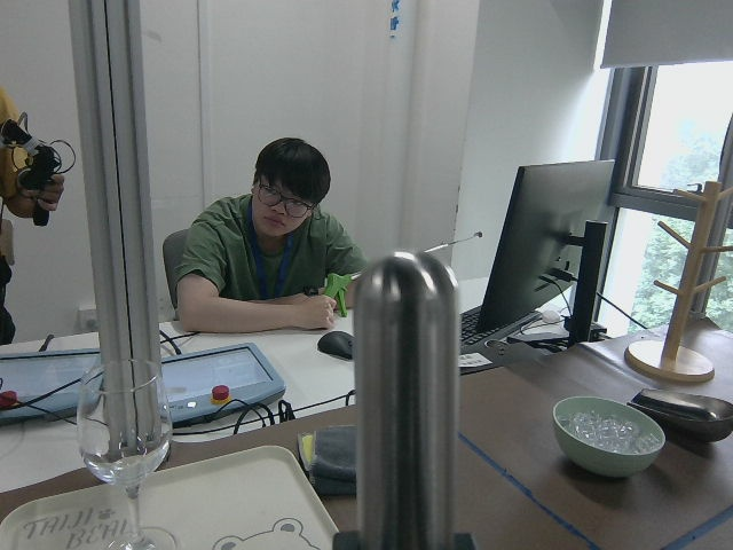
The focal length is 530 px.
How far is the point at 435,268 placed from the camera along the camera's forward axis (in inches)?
3.87

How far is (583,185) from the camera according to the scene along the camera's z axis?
1.163 m

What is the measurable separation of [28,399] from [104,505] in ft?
1.524

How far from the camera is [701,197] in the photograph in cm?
91.8

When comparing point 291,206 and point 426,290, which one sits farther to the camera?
point 291,206

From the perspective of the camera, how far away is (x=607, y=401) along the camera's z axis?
74.8 centimetres

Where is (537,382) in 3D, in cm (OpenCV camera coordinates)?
(29.0, 17.7, 90.7)

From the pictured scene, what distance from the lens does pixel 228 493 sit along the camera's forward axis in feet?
1.996

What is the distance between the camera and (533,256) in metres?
1.080

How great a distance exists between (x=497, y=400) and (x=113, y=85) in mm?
674

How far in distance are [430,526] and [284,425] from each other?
0.676 meters

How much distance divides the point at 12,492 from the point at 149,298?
268mm

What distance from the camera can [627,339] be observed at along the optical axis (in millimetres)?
1110

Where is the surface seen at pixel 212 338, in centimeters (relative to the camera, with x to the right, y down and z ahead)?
(-36.8, 14.4, 126.7)

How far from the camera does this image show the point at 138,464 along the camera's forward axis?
456 millimetres

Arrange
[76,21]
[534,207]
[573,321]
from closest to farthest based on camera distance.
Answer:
[76,21] → [534,207] → [573,321]

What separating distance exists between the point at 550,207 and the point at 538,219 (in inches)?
1.90

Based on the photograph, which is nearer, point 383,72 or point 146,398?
point 146,398

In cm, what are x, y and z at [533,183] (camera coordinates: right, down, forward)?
(29.9, -17.0, 96.1)

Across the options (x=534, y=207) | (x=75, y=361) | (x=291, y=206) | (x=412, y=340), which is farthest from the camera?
(x=291, y=206)

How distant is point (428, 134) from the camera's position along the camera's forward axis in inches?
95.77

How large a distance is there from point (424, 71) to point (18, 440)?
6.983ft

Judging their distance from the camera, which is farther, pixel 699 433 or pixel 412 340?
pixel 699 433
